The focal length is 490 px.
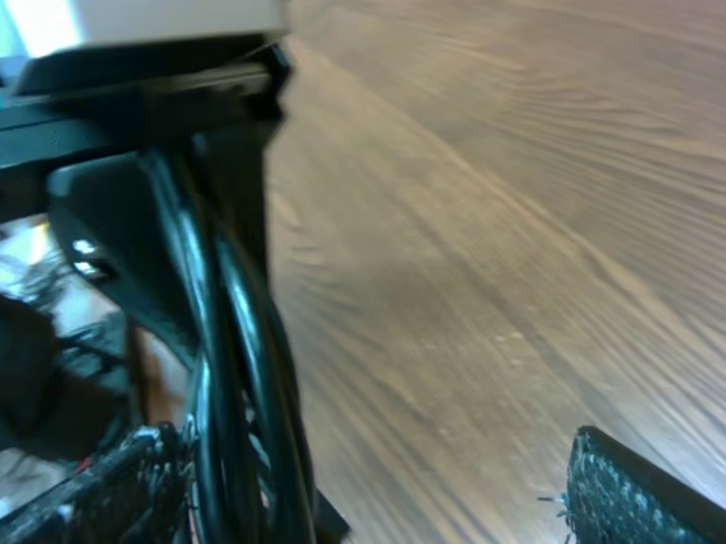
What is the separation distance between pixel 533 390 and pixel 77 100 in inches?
10.87

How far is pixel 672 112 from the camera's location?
37.8cm

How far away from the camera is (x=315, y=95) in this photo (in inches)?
25.92

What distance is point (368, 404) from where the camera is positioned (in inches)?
13.67

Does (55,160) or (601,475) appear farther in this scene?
(55,160)

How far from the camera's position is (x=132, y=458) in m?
0.077

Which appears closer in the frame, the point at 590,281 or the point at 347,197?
the point at 590,281

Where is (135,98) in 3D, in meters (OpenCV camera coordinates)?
(-0.056, -0.043, 0.122)

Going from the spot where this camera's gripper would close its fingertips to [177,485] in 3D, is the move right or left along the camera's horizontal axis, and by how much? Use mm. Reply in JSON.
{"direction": "left", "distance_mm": 38}

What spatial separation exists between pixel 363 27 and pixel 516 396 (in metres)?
0.613

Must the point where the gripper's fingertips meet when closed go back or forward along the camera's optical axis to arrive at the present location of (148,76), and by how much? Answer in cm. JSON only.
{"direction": "forward", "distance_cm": 2.8}

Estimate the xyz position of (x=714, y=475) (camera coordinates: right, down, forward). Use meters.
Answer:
(0.175, 0.101, 0.235)

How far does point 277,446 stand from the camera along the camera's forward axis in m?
0.098

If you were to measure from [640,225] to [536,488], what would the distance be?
0.192 m

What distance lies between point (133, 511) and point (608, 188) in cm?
37.6

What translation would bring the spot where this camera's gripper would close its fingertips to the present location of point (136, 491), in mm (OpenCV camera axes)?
(-39, -1, -19)

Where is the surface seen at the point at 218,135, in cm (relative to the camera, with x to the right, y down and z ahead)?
(-3.8, -3.6, 13.0)

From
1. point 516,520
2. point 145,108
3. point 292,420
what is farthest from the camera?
point 516,520

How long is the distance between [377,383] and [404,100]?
1.133 feet

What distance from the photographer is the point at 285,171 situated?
22.74 inches

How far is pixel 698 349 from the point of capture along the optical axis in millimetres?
271

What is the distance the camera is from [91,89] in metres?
0.117

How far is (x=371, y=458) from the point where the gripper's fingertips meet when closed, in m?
0.243

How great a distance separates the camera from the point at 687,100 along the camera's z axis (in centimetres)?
37.9

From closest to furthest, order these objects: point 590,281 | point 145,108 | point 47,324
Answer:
1. point 145,108
2. point 590,281
3. point 47,324

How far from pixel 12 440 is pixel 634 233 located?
446 mm

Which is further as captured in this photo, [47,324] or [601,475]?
[47,324]
